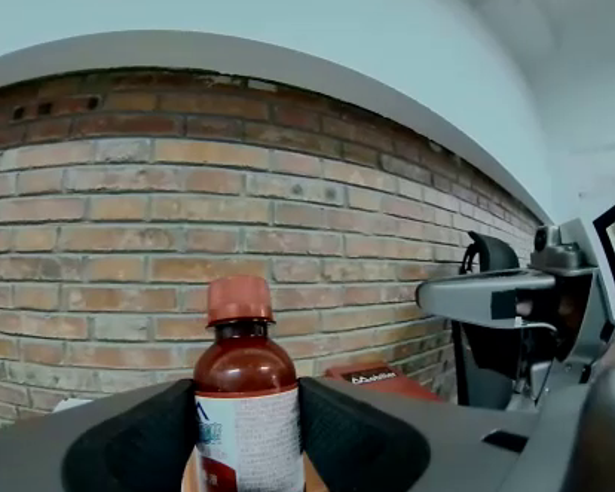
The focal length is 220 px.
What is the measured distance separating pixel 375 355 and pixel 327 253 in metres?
0.320

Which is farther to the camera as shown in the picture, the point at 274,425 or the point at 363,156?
the point at 363,156

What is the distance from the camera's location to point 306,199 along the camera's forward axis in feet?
1.619

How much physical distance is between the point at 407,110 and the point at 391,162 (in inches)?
5.63

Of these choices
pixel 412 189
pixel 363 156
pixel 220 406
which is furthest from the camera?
pixel 412 189

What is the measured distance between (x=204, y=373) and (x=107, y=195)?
0.420 meters

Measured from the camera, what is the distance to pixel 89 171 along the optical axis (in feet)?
0.931

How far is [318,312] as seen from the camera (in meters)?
0.497

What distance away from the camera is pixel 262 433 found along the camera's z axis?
0.060 metres

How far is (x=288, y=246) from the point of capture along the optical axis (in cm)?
46.8

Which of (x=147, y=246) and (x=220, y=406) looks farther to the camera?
(x=147, y=246)

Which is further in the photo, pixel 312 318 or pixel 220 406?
pixel 312 318

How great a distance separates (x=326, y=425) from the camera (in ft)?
0.211

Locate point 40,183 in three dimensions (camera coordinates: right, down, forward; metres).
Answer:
(-0.483, -0.143, 0.231)

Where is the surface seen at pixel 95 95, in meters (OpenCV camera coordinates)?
(-0.398, -0.332, 0.286)

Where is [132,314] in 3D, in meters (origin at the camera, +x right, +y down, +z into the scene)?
(-0.310, 0.122, 0.311)

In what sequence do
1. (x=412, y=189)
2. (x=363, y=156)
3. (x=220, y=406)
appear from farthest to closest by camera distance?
(x=412, y=189), (x=363, y=156), (x=220, y=406)

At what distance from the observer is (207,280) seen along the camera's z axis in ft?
1.258

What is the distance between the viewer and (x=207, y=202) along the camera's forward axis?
39.2cm

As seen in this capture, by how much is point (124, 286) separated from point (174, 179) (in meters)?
0.224

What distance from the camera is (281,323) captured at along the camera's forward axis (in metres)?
0.453

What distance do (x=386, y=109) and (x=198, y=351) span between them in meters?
0.700

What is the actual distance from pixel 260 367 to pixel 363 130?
64.3 cm
